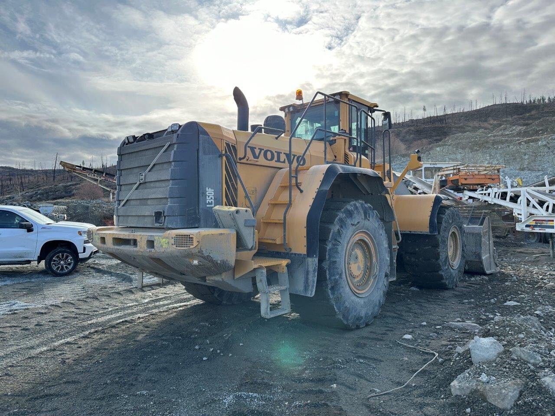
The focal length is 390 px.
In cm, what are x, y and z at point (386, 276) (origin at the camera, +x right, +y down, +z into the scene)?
(140, 88, 507)

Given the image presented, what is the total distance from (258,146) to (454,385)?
10.1ft

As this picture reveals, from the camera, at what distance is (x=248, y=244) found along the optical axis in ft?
12.5

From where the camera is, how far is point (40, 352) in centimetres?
430

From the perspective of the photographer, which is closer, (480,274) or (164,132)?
(164,132)

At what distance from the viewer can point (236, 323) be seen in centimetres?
489

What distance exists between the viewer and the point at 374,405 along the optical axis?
3008mm

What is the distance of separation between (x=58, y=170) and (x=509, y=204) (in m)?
71.4

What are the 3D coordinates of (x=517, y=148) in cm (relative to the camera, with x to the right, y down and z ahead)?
(2279, -562, 3744)

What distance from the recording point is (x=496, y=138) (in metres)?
40.4

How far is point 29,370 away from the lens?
3834 mm

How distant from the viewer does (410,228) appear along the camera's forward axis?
662 centimetres

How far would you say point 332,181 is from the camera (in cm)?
436

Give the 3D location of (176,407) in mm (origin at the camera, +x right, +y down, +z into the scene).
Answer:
(-777, 1538, 3037)

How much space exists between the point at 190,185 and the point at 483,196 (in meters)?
14.1

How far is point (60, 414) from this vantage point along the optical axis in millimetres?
3014

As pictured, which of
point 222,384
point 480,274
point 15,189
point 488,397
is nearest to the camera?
point 488,397

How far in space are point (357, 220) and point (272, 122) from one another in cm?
187

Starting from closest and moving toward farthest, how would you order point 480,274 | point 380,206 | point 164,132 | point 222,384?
point 222,384 → point 164,132 → point 380,206 → point 480,274

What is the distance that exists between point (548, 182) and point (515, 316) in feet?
33.9

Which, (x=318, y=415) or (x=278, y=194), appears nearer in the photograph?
(x=318, y=415)

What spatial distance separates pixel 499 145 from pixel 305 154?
4102 centimetres

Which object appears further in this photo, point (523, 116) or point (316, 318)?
point (523, 116)
